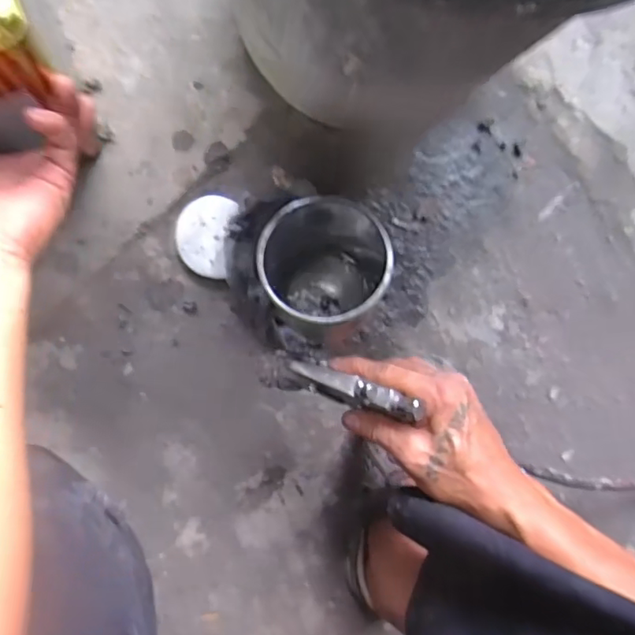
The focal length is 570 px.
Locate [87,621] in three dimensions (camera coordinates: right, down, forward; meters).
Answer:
(-0.138, 0.182, 0.343)

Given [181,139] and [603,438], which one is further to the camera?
[603,438]

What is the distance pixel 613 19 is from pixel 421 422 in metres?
0.523

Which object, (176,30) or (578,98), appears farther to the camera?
(578,98)

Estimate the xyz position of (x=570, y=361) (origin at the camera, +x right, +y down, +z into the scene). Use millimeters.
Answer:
(284, 49, 642)

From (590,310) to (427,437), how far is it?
0.349m

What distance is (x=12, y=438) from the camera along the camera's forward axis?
307 millimetres

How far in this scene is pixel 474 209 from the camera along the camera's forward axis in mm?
613

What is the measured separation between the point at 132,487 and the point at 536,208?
0.515m

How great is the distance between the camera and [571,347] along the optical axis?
2.101 feet

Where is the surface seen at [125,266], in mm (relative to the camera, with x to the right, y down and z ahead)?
(-185, -49, 552)

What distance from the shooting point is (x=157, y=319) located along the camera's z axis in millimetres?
564

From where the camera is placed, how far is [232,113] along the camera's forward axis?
1.841ft

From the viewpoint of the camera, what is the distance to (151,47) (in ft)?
1.800

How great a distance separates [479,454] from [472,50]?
0.258m

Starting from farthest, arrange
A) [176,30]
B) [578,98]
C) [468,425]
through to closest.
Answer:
[578,98] → [176,30] → [468,425]

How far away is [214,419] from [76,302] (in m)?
0.176

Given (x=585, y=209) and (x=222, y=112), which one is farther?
(x=585, y=209)

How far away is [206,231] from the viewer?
21.66 inches

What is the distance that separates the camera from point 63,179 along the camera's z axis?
379 mm

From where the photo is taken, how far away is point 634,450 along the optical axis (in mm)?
660

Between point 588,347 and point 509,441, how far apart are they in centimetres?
13.8

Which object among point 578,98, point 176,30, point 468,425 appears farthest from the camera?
point 578,98
